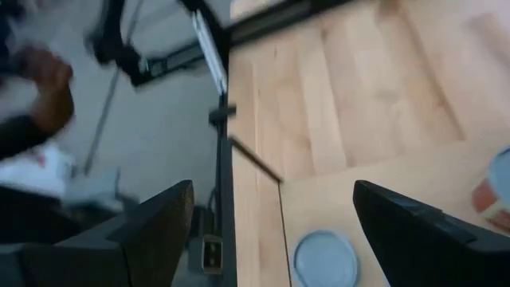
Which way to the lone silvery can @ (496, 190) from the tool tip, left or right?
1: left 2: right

2

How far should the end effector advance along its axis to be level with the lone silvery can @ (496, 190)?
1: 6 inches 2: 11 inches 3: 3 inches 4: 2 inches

3

